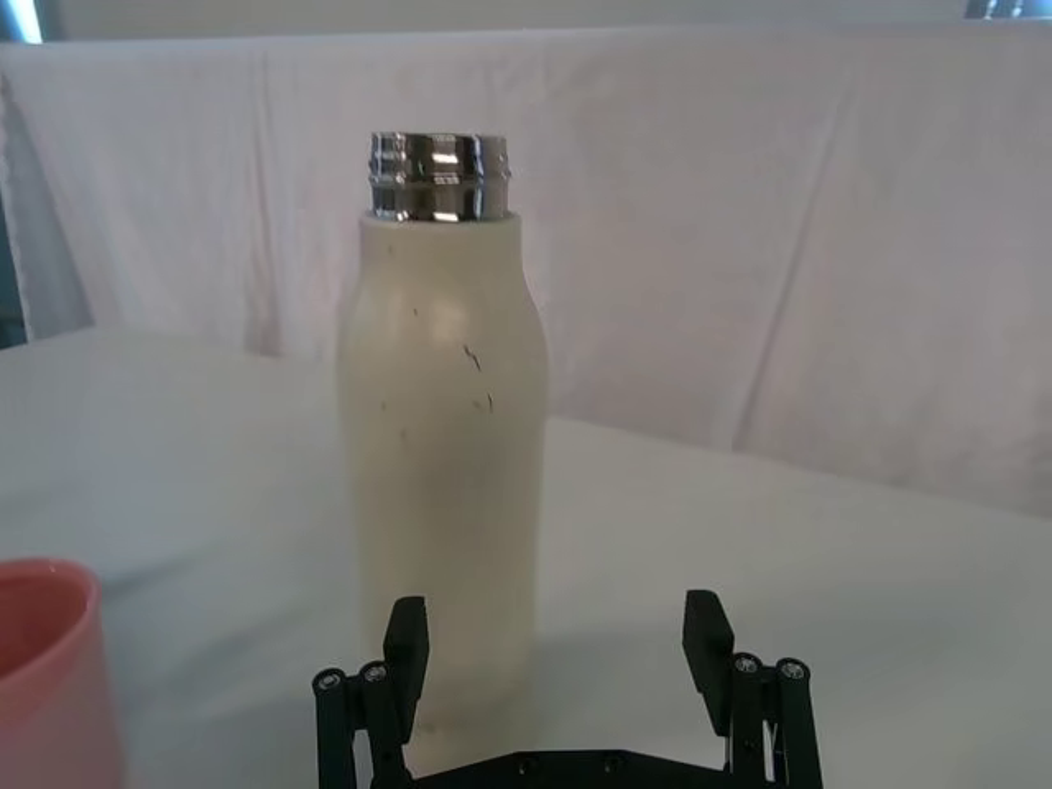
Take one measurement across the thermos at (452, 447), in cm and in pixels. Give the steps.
Real size ≈ 6.1 cm
Opposite edges: (346, 447), (541, 447)
Size in pixels = 541 − 346 = 195 px
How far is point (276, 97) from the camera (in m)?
0.638
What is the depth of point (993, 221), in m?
0.435
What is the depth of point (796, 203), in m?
0.477
